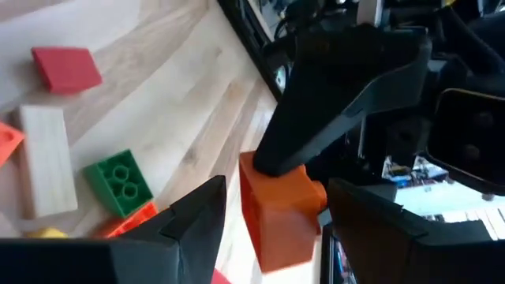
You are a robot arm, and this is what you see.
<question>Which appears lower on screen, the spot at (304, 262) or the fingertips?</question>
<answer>The spot at (304, 262).</answer>
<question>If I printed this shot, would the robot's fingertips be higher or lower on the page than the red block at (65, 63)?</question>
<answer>Lower.</answer>
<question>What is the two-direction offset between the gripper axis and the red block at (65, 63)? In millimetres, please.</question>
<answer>Left by 153 millimetres, up by 46 millimetres.</answer>
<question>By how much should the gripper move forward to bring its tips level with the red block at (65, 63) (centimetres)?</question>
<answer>10.1 centimetres.</answer>
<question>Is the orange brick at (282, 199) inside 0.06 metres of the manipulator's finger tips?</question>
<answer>Yep.</answer>
